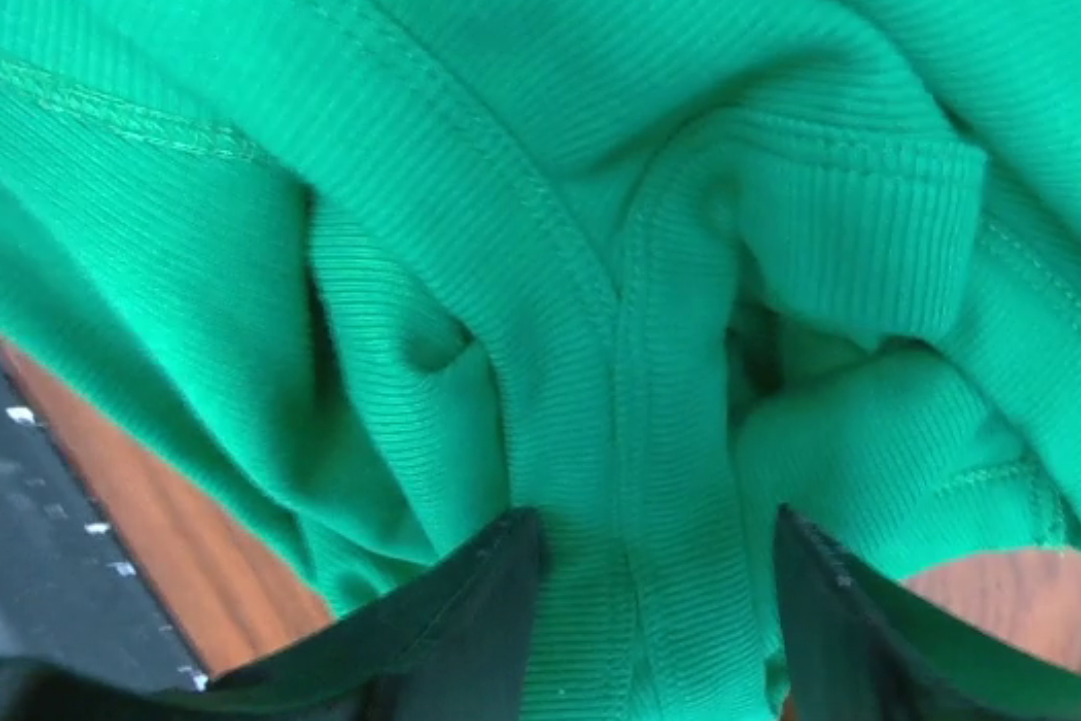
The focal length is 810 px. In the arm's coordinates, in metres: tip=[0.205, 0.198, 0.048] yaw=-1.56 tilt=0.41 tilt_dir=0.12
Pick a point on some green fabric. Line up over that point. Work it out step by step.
Green fabric: at (651, 233)
Where the gripper would land: (653, 524)
Error right in the picture ≈ 0.001 m
Error up in the picture ≈ 0.054 m
Picture right, in the arm's axes = (cos(yaw), sin(yaw)) = (cos(-1.56), sin(-1.56)) = (0.011, -1.000)
Picture up, in the arm's axes = (-sin(yaw), cos(yaw)) = (1.000, 0.011)
Move = error right × picture right + error up × picture up = 0.001 × (0.011, -1.000) + 0.054 × (1.000, 0.011) = (0.054, 0.000) m
Target = tip + move = (0.205, 0.198) + (0.054, 0.000) = (0.259, 0.198) m
Distance to move = √(0.054² + 0.000²) = 0.054 m
Lined up before the move (within 0.02 m)? 0.054 ≥ 0.02, so no
